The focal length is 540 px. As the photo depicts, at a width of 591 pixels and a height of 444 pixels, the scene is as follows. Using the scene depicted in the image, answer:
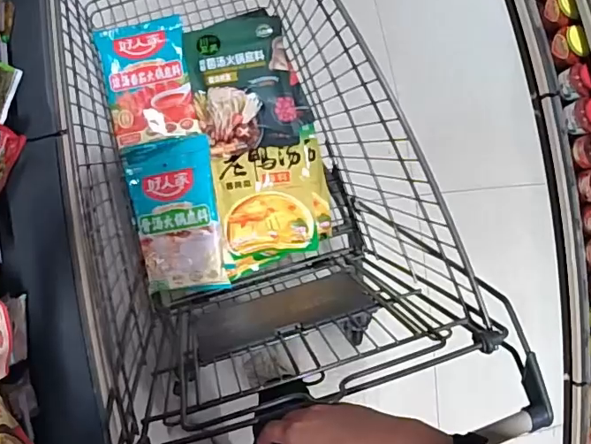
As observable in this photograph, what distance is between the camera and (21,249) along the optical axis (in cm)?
127.5

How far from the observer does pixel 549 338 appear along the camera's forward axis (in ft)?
5.418

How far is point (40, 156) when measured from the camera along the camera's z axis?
4.070ft

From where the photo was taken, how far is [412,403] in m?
1.479

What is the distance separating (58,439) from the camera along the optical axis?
128.7 cm

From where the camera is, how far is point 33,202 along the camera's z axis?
1259mm

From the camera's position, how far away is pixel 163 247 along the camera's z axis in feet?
3.100

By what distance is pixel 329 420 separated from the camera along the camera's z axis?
0.491 metres

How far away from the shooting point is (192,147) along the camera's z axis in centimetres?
95.7
